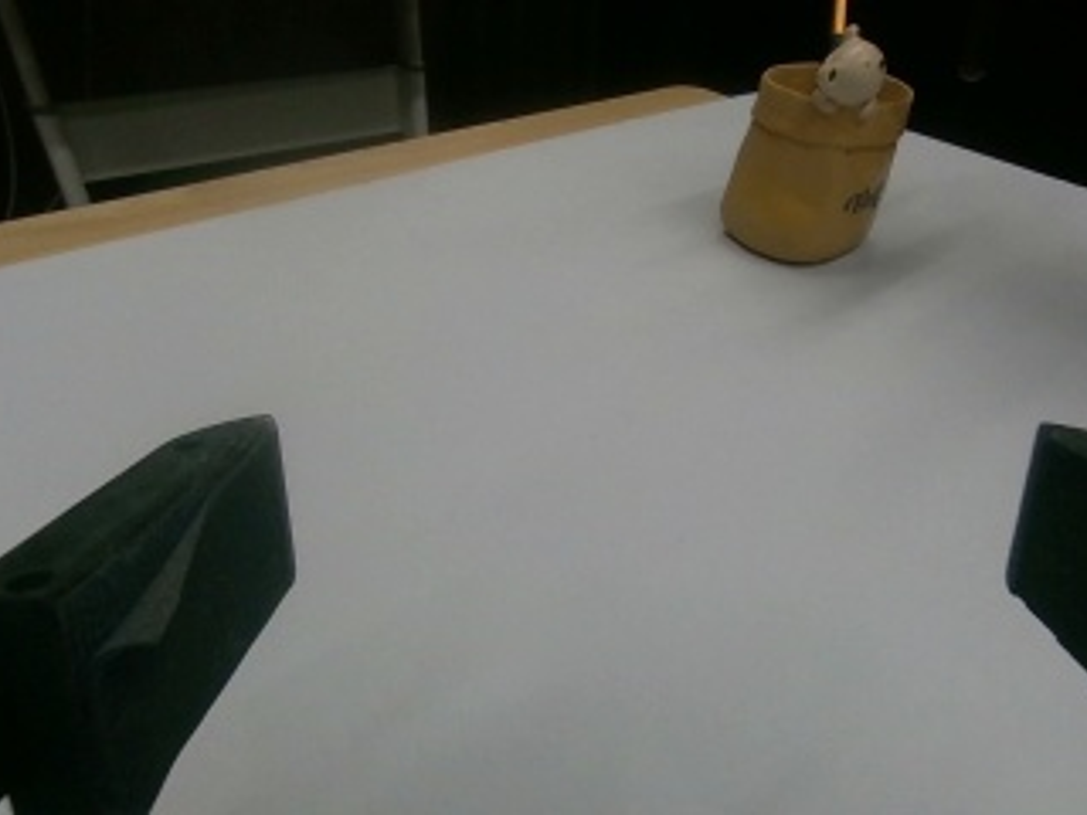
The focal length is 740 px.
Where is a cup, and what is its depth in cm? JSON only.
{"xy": [813, 161], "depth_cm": 33.6}
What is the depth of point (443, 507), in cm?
22.8
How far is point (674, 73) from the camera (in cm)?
132.1
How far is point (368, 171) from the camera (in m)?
0.474
